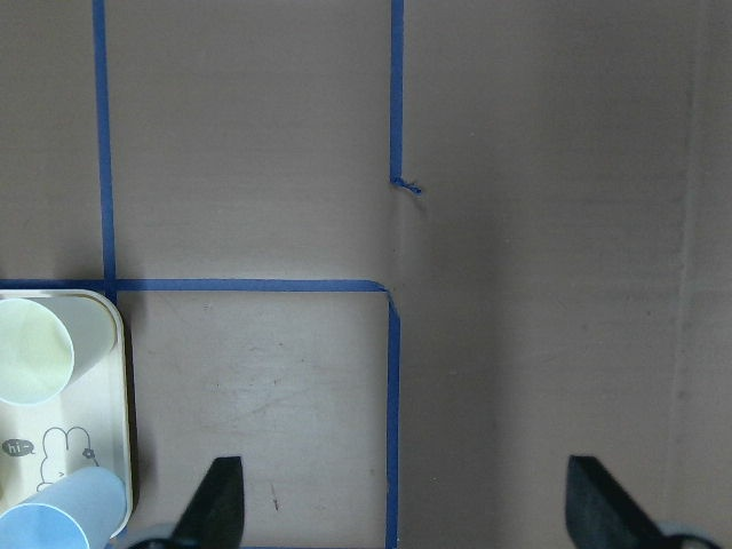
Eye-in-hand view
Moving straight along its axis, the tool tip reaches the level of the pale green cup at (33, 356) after 10.7 in.
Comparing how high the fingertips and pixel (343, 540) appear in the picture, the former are higher.
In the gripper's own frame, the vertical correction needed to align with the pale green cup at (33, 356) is 1.4 in down.
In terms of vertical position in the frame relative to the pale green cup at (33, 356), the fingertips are further down.
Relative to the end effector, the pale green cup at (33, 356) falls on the left.
